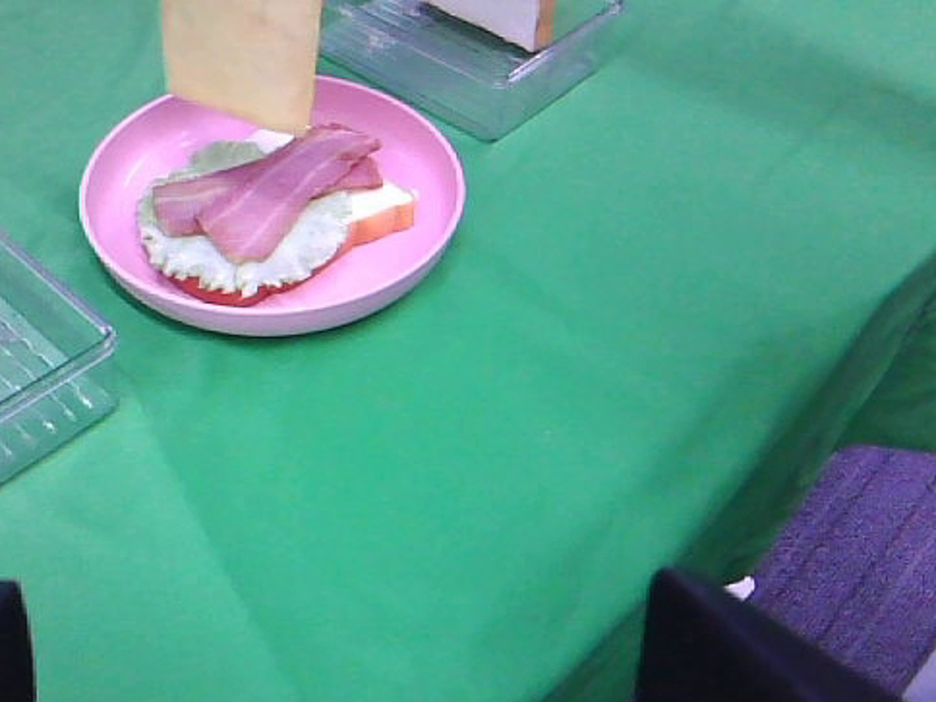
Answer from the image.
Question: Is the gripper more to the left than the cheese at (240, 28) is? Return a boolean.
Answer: False

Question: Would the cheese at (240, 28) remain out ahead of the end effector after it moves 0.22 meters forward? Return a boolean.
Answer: True

